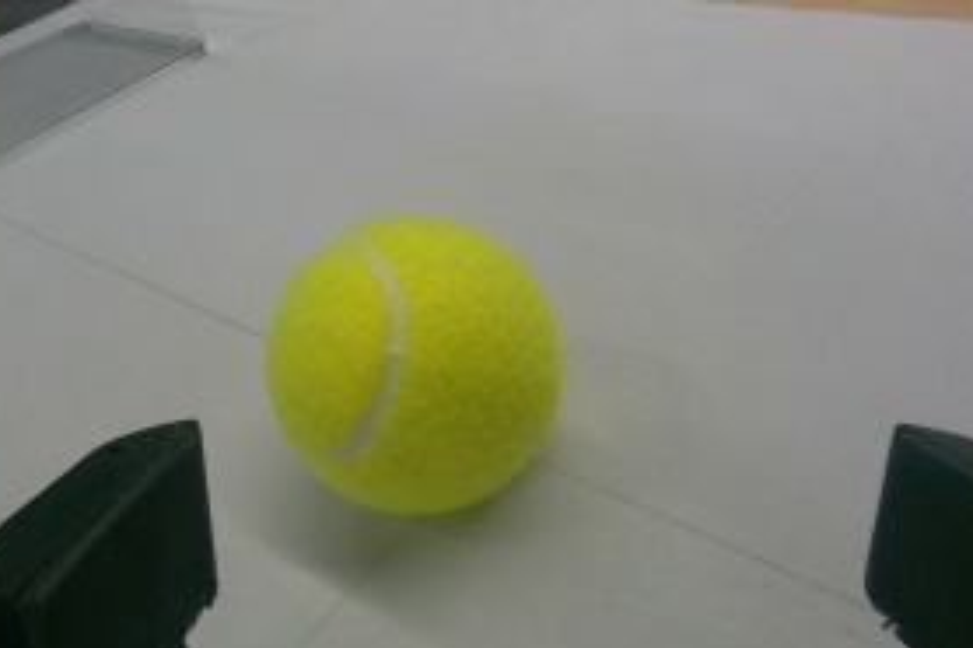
the tennis ball near <414, 348> how wide
A rough figure will do.

~6 cm.

Where along the depth axis is the tennis ball near <414, 348>, counting from the camera? A rough figure will do.

~15 cm.

